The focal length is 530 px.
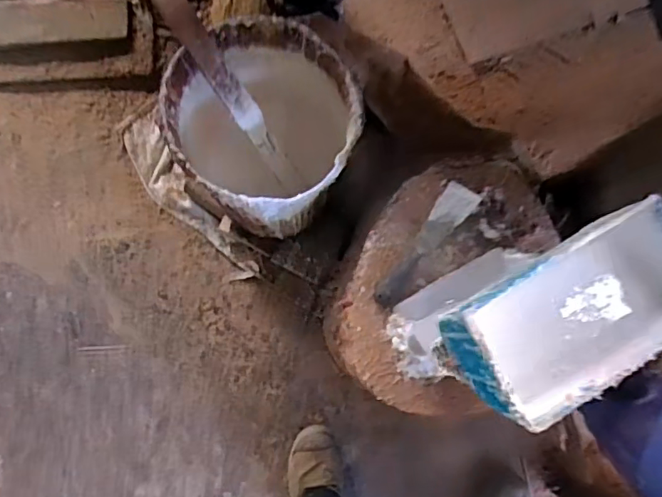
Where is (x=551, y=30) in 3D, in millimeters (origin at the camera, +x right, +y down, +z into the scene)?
(535, -532, 1315)

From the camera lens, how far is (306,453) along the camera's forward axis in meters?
1.061

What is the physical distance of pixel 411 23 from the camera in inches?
50.59

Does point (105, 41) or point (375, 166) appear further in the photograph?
point (105, 41)

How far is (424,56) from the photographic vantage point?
1277 mm

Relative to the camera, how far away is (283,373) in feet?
3.663

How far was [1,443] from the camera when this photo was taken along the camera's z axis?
3.593 ft

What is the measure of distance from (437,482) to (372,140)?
71.8cm

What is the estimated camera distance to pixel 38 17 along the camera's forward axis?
49.59 inches

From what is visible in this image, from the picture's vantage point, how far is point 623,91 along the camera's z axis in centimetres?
126.5

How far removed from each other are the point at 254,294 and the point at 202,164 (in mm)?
300

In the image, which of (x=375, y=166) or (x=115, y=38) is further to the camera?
(x=115, y=38)

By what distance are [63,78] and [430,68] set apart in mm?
875

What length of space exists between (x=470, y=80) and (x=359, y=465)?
2.960ft

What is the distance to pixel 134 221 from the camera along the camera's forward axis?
3.832 feet

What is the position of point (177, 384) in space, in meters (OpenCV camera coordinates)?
(-0.323, 0.286, 1.110)

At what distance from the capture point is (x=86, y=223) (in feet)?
3.857

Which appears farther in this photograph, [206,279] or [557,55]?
[557,55]

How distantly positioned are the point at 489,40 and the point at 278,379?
93.2 cm

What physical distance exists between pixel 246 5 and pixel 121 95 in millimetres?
379

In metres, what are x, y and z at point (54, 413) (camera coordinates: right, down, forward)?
(-0.582, 0.346, 1.100)
